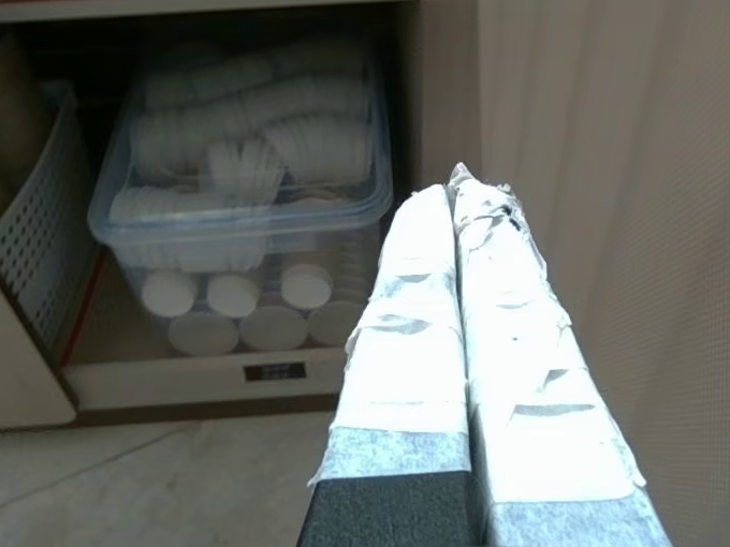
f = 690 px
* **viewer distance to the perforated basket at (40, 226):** 31.6 inches.
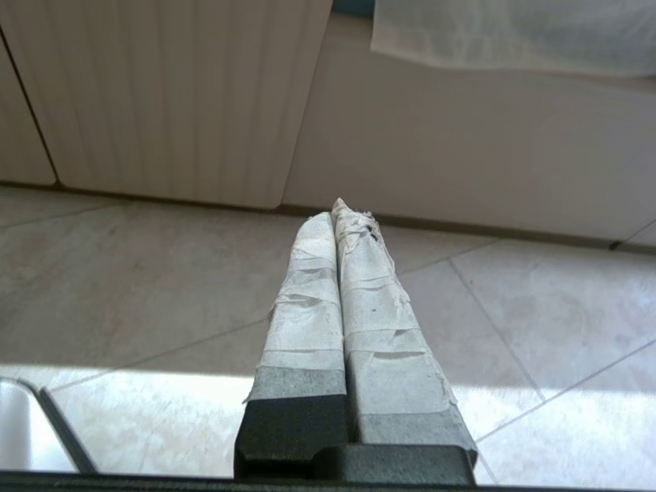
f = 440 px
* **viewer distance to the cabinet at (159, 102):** 25.7 inches.
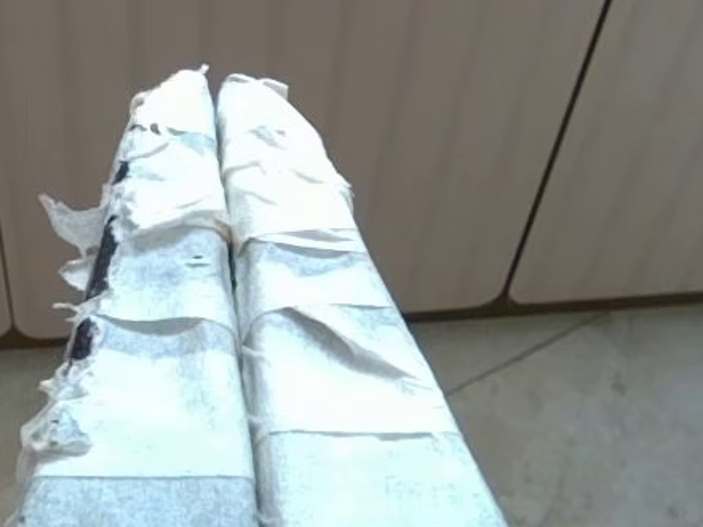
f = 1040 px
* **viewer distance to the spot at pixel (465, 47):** 29.0 inches.
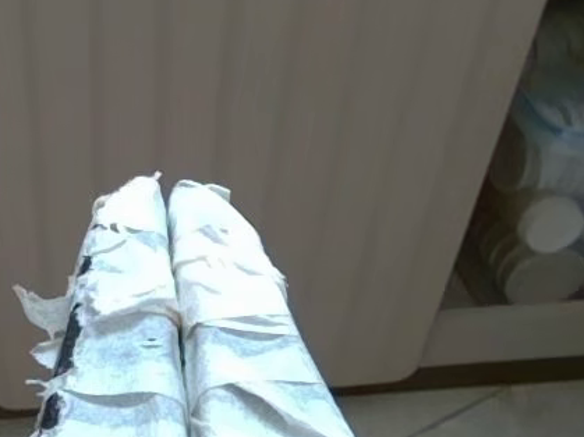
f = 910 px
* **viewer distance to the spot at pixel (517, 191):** 37.1 inches.
